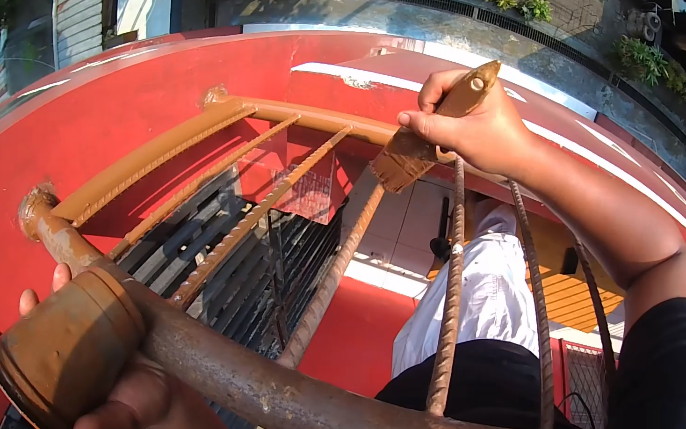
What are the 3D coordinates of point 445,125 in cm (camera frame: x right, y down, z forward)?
(8.0, -7.1, 20.9)

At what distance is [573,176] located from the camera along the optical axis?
7.29 inches

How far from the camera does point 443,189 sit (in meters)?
1.937

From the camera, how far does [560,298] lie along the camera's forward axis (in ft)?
3.612

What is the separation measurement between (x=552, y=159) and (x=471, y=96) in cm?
8.9

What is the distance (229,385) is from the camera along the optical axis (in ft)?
0.439

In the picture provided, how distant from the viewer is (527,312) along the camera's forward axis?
42.8cm

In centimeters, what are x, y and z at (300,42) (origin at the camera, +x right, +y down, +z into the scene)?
(-13.9, -55.7, 80.5)

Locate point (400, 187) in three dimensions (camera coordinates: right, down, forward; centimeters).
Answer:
(6.4, -3.1, 31.9)

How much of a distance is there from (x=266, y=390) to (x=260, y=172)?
2.176 feet

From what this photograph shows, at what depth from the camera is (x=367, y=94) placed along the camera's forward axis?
0.527m

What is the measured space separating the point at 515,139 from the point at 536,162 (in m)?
0.027

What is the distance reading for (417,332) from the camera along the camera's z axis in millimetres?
563

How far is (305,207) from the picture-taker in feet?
2.452

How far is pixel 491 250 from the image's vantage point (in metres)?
0.597
